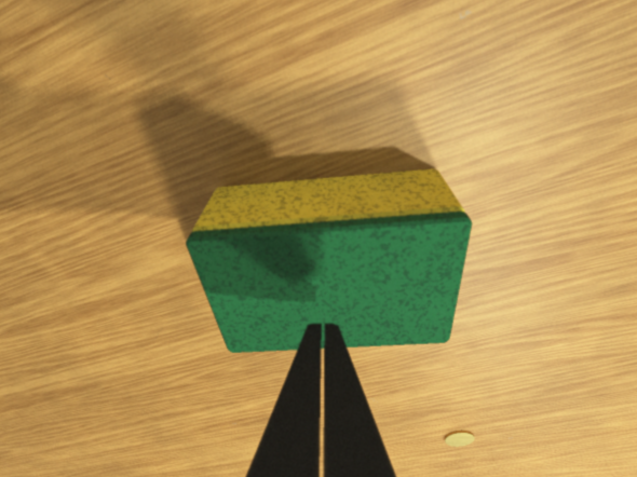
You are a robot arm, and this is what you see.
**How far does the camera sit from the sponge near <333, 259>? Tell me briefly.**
The camera is separated from the sponge near <333, 259> by 117 millimeters.

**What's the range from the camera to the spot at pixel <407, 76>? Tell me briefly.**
Looking through the camera, the spot at pixel <407, 76> is about 122 millimeters away.

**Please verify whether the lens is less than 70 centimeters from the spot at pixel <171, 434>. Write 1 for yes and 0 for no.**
1

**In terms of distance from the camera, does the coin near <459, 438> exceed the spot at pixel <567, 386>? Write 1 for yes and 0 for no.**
1

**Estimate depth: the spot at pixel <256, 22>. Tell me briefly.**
From the viewpoint of this photo, the spot at pixel <256, 22> is 113 millimeters away.

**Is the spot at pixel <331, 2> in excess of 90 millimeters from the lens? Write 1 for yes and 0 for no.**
1

